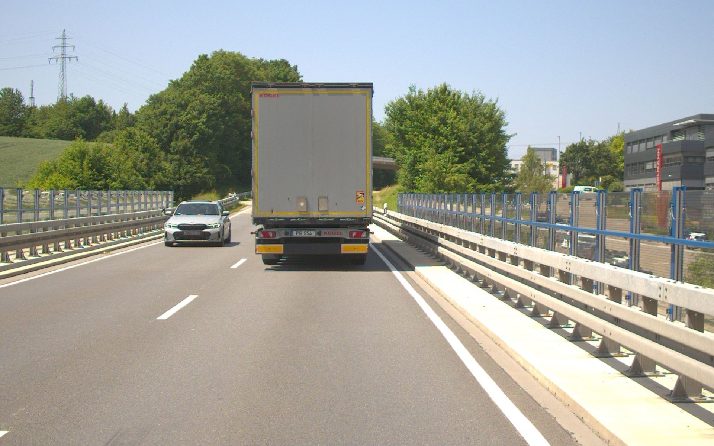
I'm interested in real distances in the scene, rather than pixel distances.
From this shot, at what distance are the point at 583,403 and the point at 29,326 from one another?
8.18 metres

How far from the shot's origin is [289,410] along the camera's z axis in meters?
9.44

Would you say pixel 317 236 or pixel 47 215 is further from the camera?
pixel 47 215

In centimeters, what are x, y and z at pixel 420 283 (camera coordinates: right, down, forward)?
(119, 117, 2294)

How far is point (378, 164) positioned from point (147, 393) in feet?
53.7

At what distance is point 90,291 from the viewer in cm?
2063

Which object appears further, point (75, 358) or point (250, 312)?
point (250, 312)

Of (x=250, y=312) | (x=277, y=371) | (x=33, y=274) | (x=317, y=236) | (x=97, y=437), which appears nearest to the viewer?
(x=97, y=437)

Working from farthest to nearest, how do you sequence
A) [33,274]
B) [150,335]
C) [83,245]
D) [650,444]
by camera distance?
1. [83,245]
2. [33,274]
3. [150,335]
4. [650,444]

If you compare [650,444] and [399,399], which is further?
[399,399]

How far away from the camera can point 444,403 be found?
985 centimetres

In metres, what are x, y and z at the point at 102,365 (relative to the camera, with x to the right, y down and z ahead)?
(-2.36, 1.37, 11.92)

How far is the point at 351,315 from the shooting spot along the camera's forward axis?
17.0 metres

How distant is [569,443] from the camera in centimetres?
827

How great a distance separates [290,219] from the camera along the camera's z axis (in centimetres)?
2625

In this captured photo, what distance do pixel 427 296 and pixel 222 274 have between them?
21.5 feet

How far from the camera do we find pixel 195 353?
42.1 feet

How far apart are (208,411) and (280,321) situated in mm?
6658

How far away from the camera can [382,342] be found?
13.8m

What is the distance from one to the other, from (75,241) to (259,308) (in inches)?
688

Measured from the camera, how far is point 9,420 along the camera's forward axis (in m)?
9.00

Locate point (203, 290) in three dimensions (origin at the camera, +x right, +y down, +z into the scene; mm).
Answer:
(-2490, 1175, 21015)

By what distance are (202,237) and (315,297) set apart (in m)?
21.5
